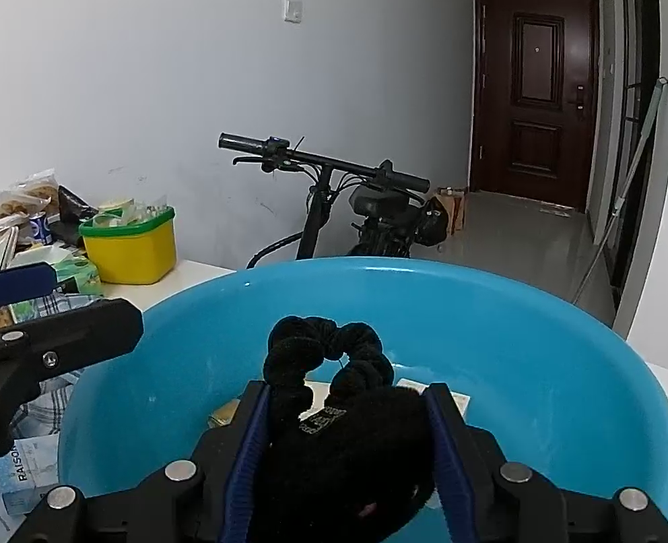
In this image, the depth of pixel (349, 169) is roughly 36 in.
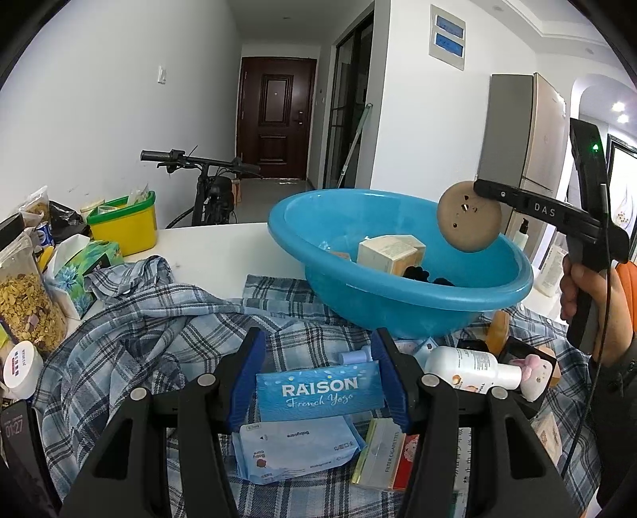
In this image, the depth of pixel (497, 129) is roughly 49 in.
